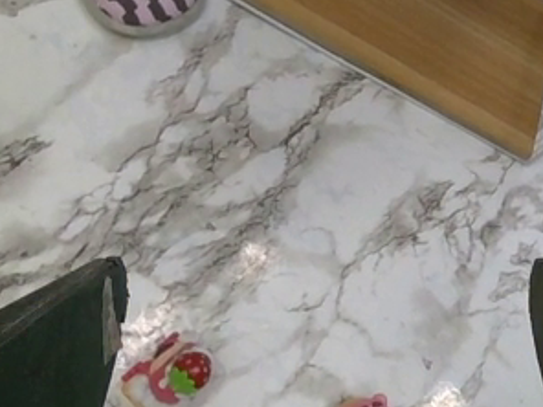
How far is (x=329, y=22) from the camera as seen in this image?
58.9cm

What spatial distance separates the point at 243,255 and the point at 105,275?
0.36m

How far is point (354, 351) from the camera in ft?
1.65

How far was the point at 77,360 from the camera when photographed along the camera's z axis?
5.14 inches

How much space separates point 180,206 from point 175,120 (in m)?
0.07

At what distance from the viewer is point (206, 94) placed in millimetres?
542

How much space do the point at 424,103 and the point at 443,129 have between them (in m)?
0.03

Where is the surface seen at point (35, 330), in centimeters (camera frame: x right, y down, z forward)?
(-3.6, 1.9, 11.4)

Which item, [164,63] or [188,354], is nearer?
[188,354]

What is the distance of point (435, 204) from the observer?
569 mm

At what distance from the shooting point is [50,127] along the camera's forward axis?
496 millimetres

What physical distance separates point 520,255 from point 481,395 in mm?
125

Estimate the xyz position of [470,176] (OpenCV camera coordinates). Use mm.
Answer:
(168, -22, 591)

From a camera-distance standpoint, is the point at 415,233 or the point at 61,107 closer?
the point at 61,107

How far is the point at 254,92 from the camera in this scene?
55.6 centimetres

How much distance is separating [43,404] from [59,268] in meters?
0.36

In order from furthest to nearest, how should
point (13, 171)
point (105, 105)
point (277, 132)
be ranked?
point (277, 132) → point (105, 105) → point (13, 171)

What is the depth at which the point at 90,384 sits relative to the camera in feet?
0.45

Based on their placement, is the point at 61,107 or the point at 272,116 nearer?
the point at 61,107

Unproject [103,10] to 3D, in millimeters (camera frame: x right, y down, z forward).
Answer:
(-119, -139, 528)

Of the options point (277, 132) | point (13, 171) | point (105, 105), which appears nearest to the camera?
point (13, 171)

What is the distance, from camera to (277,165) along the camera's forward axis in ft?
1.76

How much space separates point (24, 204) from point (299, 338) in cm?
19.8
